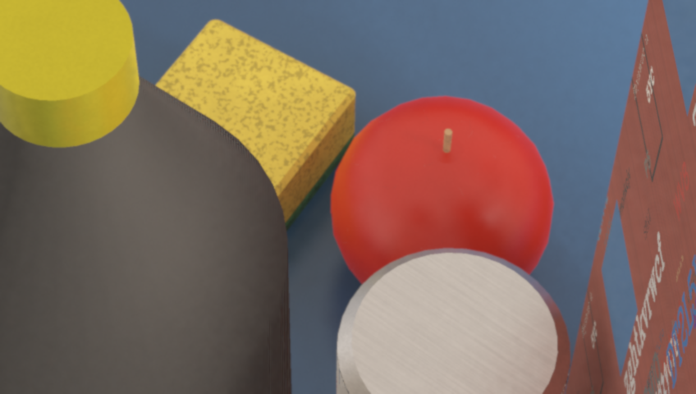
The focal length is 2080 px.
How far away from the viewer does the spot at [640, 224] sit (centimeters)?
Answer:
about 53.2 centimetres
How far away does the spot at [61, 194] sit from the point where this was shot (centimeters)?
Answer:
about 41.9 centimetres
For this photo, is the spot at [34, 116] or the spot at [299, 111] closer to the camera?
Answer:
the spot at [34, 116]
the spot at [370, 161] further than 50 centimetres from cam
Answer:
yes
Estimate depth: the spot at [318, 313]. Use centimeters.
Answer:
about 72.9 centimetres
